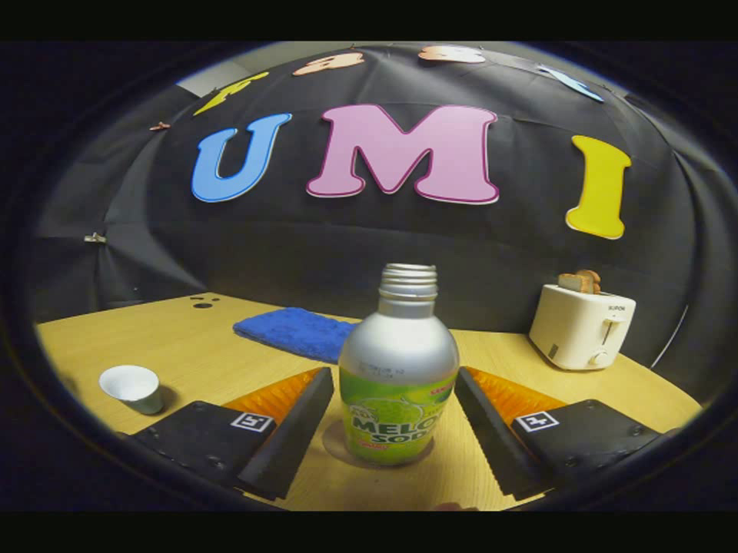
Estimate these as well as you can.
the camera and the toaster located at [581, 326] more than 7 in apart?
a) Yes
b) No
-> a)
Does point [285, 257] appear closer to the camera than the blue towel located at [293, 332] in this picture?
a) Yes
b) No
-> b)
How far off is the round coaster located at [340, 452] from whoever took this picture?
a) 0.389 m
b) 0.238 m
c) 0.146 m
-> c)
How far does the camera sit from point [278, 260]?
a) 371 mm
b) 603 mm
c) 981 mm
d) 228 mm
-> b)
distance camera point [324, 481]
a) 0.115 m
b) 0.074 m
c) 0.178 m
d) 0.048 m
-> a)
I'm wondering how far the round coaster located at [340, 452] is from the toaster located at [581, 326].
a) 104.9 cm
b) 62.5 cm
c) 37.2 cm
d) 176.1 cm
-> c)
